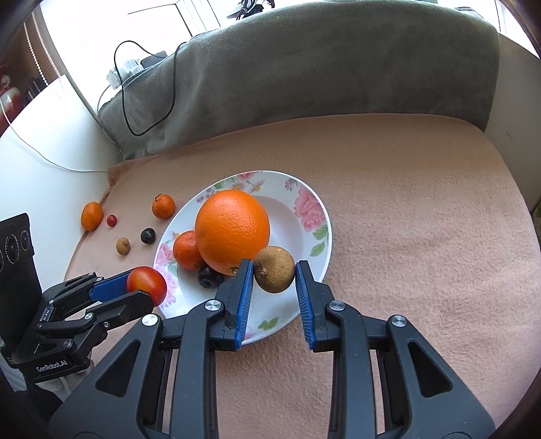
> distance from camera to point (157,232) (centimeters)?
The depth is 27.3 cm.
> Of the two, point (313,196) and point (253,384), which one is farther back?
The farther one is point (313,196).
> Could you check if point (210,148) is closer to the camera than 80 cm? Yes or no?
Yes
> Is the distance from the camera to point (220,259) greater than the distance to point (158,235)? Yes or no?
No
> Checking: how far is point (377,206) from my camera right now (centimeters)?
Approximately 18.2 cm.
> So how far is point (253,384) from point (157,232) (centimeters)?
About 24.0 cm, straight-line.
